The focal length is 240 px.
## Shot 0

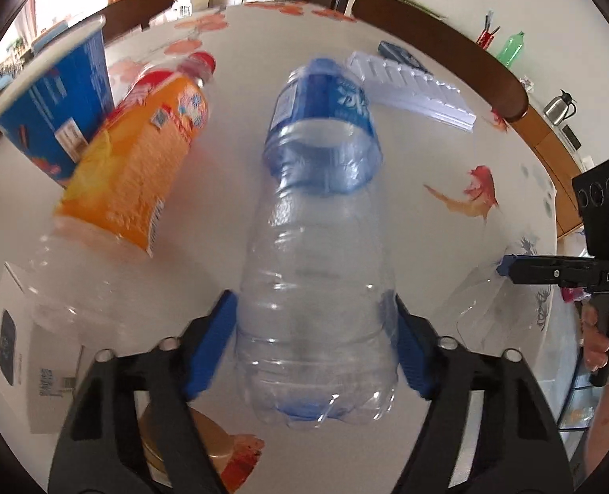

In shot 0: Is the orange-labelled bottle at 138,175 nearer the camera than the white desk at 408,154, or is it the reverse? That's the orange-labelled bottle.
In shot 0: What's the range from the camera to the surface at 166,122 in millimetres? It's 97 mm away.
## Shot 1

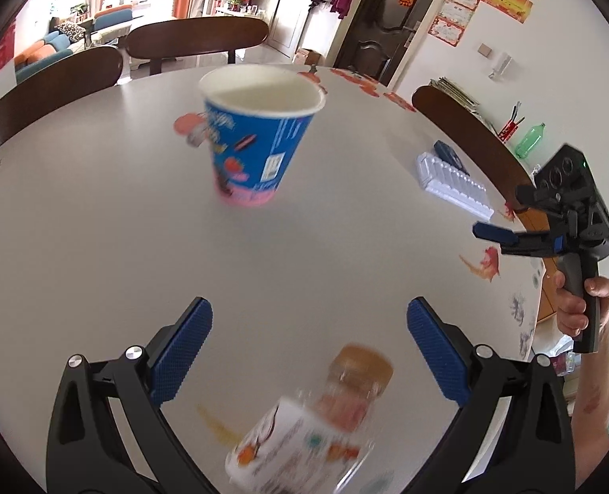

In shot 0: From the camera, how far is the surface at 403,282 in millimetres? 143 mm or so.
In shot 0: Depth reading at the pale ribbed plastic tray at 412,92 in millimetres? The camera is 204 mm from the pale ribbed plastic tray at 412,92.
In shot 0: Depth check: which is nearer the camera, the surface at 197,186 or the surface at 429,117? The surface at 197,186, it seems.
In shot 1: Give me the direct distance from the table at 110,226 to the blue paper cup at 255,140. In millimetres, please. Around 143 mm, point to point.
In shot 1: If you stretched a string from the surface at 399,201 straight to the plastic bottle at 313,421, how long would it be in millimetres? Best guess: 247 mm.
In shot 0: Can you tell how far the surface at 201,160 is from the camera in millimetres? Close to 154 mm.
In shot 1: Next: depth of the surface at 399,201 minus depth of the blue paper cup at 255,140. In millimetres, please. by 126 mm
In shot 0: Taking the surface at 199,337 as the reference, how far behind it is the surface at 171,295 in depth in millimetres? 41 mm farther.
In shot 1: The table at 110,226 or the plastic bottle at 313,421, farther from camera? The more distant is the table.
